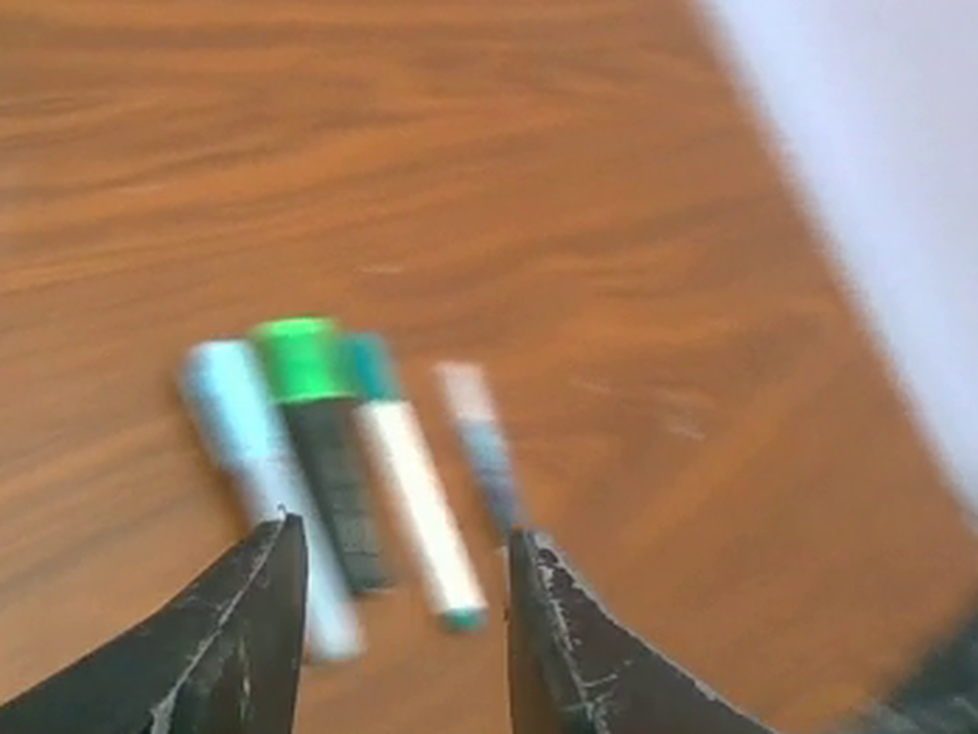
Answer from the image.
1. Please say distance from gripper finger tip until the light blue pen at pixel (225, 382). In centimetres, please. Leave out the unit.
24.5
